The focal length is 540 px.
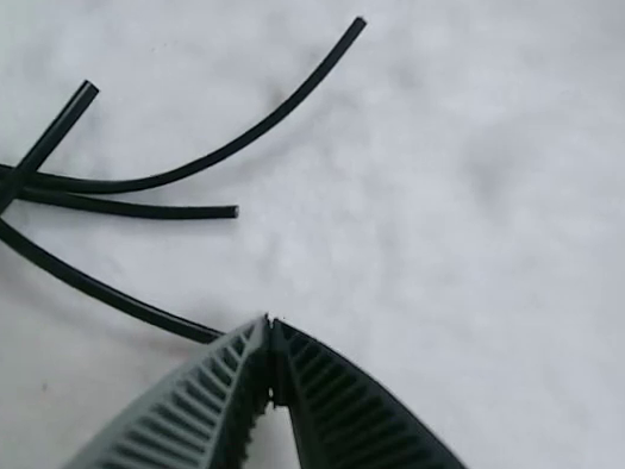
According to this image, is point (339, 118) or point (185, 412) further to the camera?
point (339, 118)

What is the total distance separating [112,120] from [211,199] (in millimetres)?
35

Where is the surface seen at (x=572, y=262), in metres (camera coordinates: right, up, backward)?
(0.061, -0.007, -0.131)

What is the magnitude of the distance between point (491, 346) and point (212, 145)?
0.280 ft

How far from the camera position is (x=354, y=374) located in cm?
10.8

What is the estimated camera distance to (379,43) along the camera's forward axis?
13.9 centimetres

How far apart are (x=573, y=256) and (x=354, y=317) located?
2.12 inches

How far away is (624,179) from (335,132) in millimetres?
70

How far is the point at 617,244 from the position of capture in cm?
13.1

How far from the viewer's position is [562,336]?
130 millimetres

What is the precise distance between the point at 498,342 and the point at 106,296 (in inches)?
3.77

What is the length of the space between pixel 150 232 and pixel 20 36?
2.66 inches

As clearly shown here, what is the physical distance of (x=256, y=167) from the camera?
0.455 ft

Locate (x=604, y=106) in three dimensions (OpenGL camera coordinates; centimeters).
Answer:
(7.0, 3.1, -13.3)

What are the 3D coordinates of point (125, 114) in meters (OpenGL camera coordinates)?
(-0.050, 0.032, -0.143)

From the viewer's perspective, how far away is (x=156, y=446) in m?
0.090

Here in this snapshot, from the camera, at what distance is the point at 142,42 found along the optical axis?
145mm

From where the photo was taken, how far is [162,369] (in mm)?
136

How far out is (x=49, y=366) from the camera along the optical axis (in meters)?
0.138

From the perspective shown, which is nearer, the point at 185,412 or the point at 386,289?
the point at 185,412

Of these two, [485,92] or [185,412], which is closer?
[185,412]
